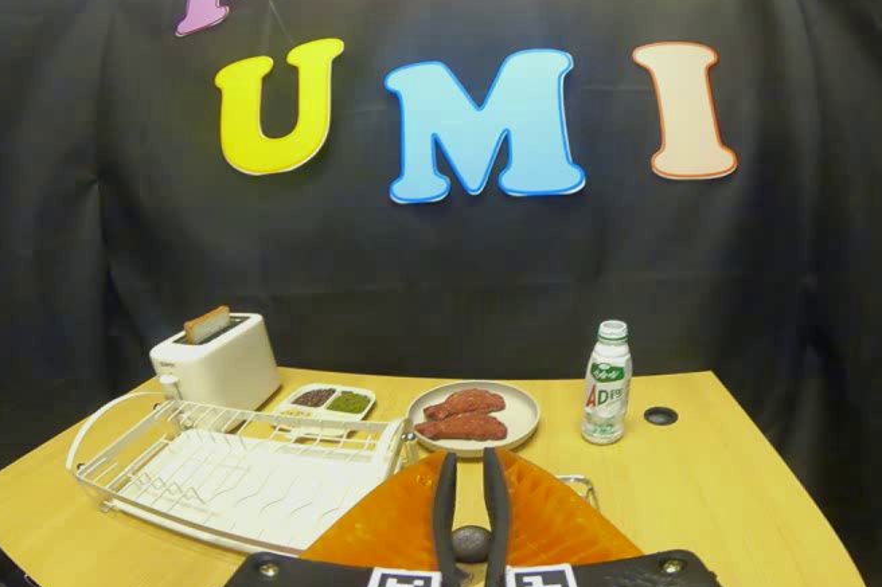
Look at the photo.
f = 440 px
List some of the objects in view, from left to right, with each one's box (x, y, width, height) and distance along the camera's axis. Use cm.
1. white dish rack: [65, 391, 341, 164]; 46.7 cm
2. white toaster: [149, 313, 132, 97]; 64.2 cm
3. yellow letter U: [215, 38, 129, 137]; 80.0 cm
4. blue letter M: [385, 48, 200, 155]; 72.2 cm
5. round plate: [409, 380, 130, 78]; 65.0 cm
6. reddish-brown meat piece: [415, 412, 92, 29]; 60.7 cm
7. reddish-brown meat piece: [424, 388, 82, 32]; 67.9 cm
8. white plastic bottle: [581, 320, 51, 125]; 53.3 cm

